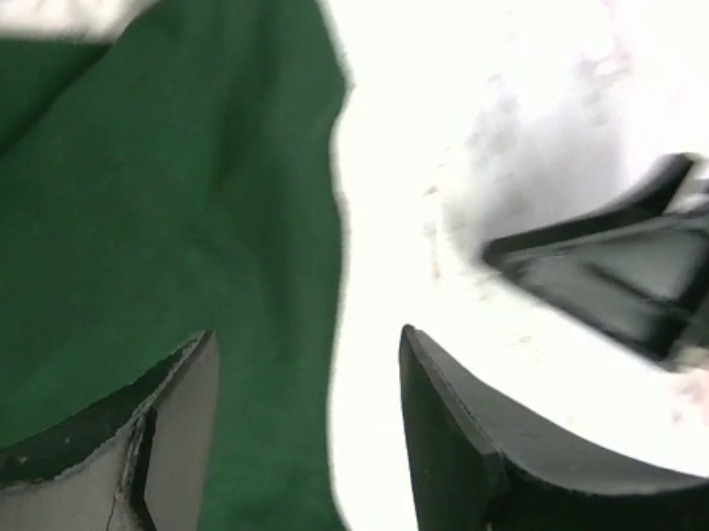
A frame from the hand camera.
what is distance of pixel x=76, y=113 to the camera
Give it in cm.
21.2 cm
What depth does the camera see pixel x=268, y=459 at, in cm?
25.6 cm
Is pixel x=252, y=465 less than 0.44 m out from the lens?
Yes
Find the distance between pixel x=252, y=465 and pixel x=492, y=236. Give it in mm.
179 mm
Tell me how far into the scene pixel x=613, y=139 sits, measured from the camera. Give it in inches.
16.3 in
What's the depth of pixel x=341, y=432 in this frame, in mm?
284 mm
